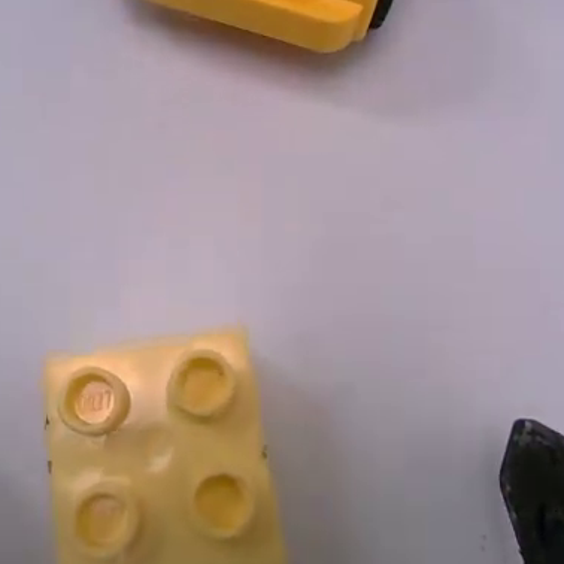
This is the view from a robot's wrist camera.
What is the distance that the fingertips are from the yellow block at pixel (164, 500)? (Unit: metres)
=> It measures 0.015m.
